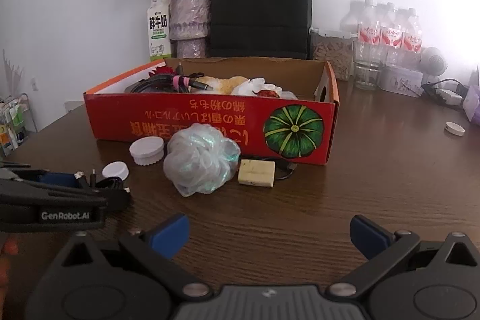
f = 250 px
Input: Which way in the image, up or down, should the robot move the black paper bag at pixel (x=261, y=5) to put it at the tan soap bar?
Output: down
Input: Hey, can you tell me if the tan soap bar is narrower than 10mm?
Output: nope
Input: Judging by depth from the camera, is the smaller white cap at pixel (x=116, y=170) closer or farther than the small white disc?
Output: closer
